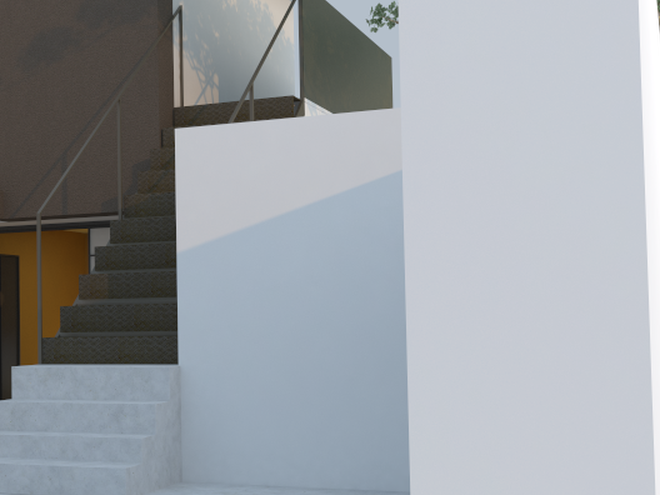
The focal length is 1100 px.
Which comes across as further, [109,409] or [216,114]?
[216,114]

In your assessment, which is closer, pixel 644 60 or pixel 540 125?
pixel 540 125

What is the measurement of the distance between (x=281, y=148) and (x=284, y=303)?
95cm

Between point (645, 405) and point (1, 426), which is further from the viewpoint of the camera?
point (1, 426)

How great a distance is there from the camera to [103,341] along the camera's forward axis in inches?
287

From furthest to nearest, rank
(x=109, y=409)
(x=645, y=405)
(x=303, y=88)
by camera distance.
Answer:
(x=303, y=88), (x=109, y=409), (x=645, y=405)

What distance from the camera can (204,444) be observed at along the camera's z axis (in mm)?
6842

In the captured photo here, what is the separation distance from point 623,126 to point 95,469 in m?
4.63

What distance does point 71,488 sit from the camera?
6.26 meters

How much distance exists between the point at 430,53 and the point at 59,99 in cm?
784

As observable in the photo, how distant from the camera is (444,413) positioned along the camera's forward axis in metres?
2.36

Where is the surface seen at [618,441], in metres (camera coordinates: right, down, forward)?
(0.57, 0.39, 2.25)

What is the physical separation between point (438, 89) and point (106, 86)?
7600mm

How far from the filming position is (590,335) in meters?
2.28

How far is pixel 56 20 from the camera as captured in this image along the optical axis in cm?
979

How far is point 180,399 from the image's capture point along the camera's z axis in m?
6.90

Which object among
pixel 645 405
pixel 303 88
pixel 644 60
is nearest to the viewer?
pixel 645 405

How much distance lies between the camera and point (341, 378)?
6606 millimetres

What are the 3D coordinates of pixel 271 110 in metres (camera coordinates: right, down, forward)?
(-0.50, -1.16, 9.40)

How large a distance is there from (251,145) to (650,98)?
13.4 ft

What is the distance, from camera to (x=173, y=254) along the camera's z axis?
800 cm

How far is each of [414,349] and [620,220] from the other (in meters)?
0.49

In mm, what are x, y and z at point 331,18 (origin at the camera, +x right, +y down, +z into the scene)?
(9, -2146, 10446)
